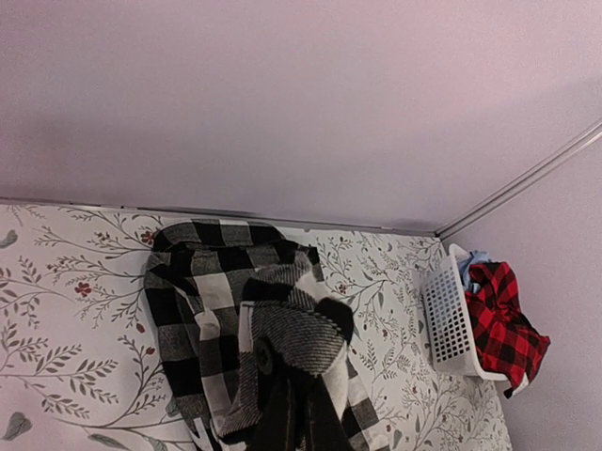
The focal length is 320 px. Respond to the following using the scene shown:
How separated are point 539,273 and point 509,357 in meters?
0.28

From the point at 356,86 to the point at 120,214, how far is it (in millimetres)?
276

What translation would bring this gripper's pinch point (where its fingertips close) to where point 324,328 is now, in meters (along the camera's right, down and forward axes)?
(0.007, -0.020, -0.002)

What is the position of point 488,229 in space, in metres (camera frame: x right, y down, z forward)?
(0.517, 0.023, 0.766)

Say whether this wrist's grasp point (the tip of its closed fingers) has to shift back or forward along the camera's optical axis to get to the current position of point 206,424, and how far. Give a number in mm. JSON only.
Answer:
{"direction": "forward", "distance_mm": 144}

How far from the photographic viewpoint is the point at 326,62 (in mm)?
244

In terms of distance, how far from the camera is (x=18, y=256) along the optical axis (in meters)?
0.22

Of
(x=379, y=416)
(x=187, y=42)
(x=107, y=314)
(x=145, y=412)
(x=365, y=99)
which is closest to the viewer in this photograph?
(x=187, y=42)

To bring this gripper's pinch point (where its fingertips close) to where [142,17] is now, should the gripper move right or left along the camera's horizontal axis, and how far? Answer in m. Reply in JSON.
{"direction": "left", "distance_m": 0.100}

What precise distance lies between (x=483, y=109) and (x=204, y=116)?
0.35 metres

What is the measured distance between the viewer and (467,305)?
1.692 ft

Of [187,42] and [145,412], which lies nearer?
[187,42]

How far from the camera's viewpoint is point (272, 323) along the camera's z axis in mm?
98

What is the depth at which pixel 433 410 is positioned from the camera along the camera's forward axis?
0.45 metres

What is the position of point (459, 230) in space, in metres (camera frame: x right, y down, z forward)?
(0.452, 0.027, 0.821)

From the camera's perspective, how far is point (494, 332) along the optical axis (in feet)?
1.74

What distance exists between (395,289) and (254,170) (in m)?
0.35

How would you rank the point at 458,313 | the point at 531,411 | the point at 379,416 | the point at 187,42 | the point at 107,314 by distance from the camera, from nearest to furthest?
1. the point at 187,42
2. the point at 107,314
3. the point at 379,416
4. the point at 458,313
5. the point at 531,411

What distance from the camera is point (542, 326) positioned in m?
0.62

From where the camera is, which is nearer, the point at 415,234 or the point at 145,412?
the point at 145,412

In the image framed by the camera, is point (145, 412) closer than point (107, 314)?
Yes

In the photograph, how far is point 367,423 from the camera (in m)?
0.34

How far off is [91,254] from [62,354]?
103 mm

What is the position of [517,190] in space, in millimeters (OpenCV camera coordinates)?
(567, -80, 692)

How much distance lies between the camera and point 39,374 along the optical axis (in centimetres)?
18.5

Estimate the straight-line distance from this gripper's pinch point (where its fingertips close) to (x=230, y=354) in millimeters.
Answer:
218

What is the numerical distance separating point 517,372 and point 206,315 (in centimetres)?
58.0
